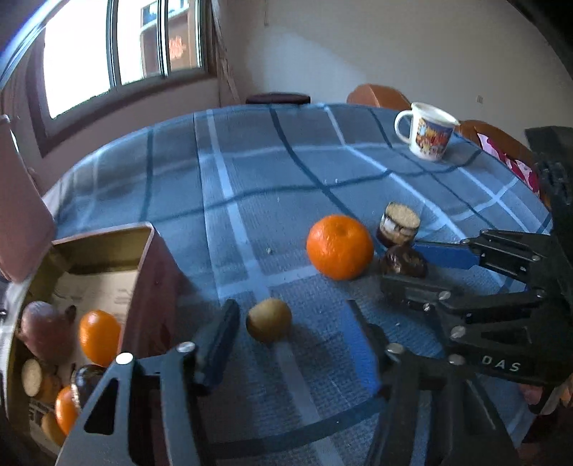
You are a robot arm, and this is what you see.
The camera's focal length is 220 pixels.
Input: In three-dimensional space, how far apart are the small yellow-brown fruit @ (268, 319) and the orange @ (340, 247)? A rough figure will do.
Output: 0.06m
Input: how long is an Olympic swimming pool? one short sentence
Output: An Olympic swimming pool is 50 metres long.
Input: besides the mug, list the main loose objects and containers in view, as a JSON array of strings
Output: ["orange", "small yellow-brown round object", "small round object with a tan top", "dark round object", "brown box of round fruit-like items"]
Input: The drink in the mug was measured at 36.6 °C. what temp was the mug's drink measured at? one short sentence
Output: The drink in the mug was measured at 36.6 °C.
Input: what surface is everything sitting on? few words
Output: blue striped tablecloth
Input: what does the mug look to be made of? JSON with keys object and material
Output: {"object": "mug", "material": "ceramic"}
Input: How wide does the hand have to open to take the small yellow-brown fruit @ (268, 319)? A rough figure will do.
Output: 0.03m
